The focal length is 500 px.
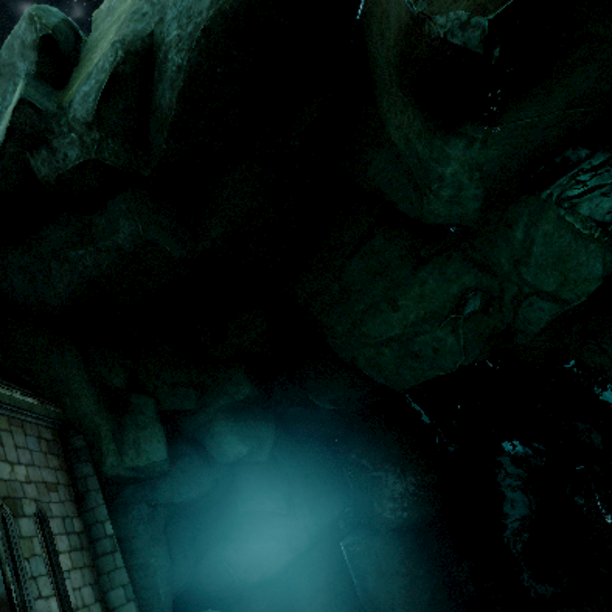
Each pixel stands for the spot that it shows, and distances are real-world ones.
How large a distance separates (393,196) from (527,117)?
301 cm

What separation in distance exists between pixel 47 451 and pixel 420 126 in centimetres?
863

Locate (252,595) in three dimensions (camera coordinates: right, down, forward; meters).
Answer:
(-1.72, 9.57, 15.12)

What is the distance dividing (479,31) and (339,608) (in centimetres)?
1609

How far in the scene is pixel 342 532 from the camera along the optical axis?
17301 mm

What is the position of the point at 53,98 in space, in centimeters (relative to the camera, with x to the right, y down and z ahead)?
(-463, -373, 915)

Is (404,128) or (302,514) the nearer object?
(404,128)

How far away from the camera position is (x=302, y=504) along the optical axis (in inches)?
623

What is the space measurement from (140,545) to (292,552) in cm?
681

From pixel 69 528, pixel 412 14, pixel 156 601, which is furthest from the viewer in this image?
pixel 156 601

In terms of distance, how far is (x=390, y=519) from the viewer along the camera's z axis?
16.7 m

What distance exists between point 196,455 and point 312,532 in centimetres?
544

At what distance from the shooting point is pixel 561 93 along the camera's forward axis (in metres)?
6.47

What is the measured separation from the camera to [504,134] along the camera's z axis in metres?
6.86

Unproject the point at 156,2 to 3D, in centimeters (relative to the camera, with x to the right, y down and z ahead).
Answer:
(-251, -487, 866)

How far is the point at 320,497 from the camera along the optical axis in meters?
16.5

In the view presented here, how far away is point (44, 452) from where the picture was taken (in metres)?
8.94

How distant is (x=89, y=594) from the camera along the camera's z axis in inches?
316

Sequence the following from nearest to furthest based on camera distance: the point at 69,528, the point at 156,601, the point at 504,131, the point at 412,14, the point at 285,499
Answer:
the point at 412,14 < the point at 504,131 < the point at 69,528 < the point at 156,601 < the point at 285,499

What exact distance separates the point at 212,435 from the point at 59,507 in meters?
4.47

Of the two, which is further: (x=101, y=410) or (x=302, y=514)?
(x=302, y=514)

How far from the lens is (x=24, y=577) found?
21.8 ft

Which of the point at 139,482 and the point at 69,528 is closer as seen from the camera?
the point at 69,528
